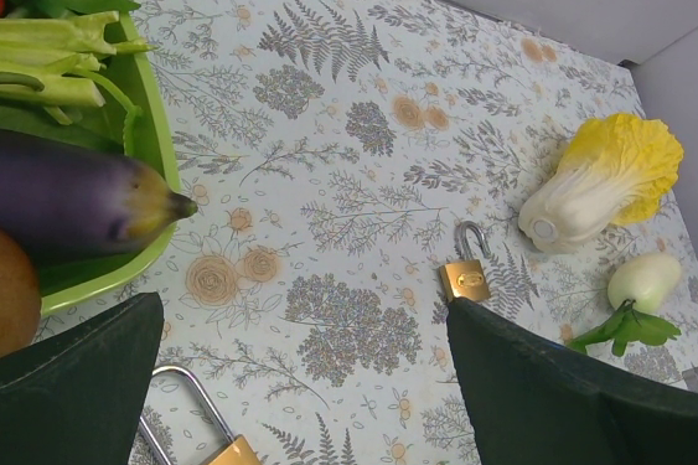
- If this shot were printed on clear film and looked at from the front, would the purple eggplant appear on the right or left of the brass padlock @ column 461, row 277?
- left
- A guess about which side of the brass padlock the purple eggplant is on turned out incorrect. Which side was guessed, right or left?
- right
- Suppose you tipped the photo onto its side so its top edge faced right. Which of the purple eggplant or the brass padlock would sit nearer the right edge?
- the purple eggplant
